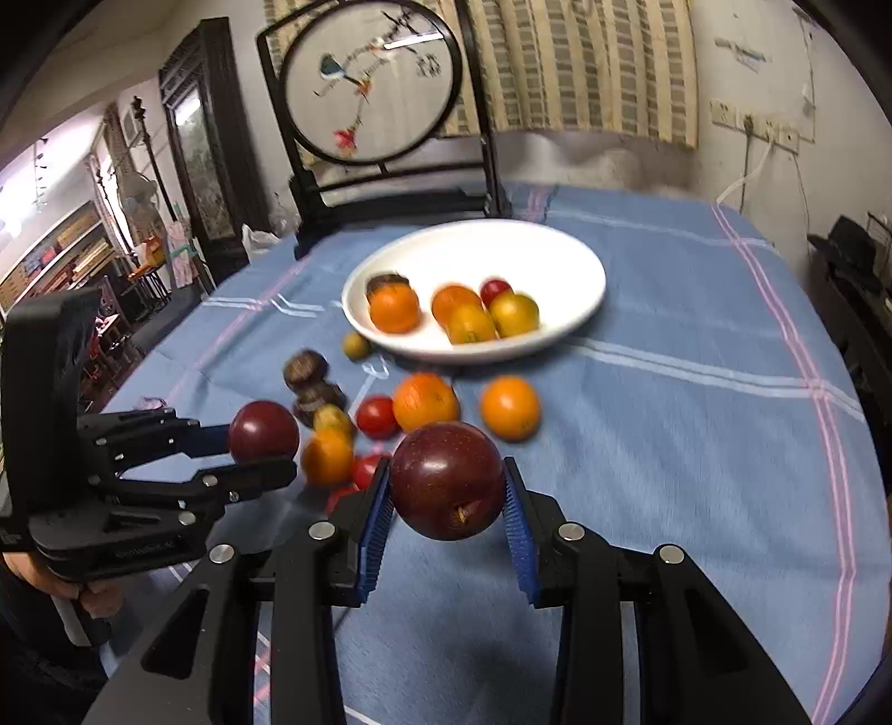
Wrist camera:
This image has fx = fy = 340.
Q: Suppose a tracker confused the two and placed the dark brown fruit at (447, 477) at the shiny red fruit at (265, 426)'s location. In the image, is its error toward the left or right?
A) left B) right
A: A
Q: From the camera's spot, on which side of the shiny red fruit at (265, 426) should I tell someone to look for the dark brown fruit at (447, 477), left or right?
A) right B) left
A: A
